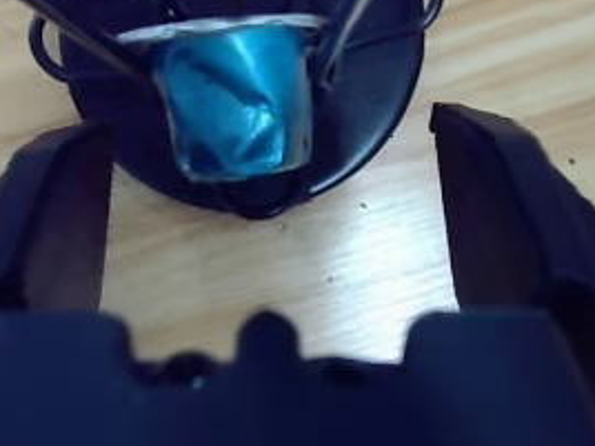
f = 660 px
The spot at pixel (380, 278) — depth, in inches? Answer in a sentence. -> The camera sees the spot at pixel (380, 278) at a depth of 8.3 inches.
distance camera the spot at pixel (545, 69)
Give it in inches. Answer in a sentence. -> Along the camera's viewing axis, the spot at pixel (545, 69) is 8.2 inches out.
How far does the camera sit from the spot at pixel (127, 167), in inches? Answer in a sentence. -> In camera coordinates, the spot at pixel (127, 167) has a depth of 7.8 inches.
If you measured straight from the spot at pixel (127, 167) to the spot at pixel (154, 178) with a ruler, what would you get, in inches? Answer in a sentence. -> The 3D distance between the spot at pixel (127, 167) and the spot at pixel (154, 178) comes to 0.4 inches.
Quick one: depth of the spot at pixel (407, 207), in inches? Answer in a sentence. -> From the viewpoint of this photo, the spot at pixel (407, 207) is 8.2 inches away.
How far does the camera sit from the spot at pixel (154, 178), in inches? Answer in a sentence. -> From the lens, the spot at pixel (154, 178) is about 7.8 inches away.
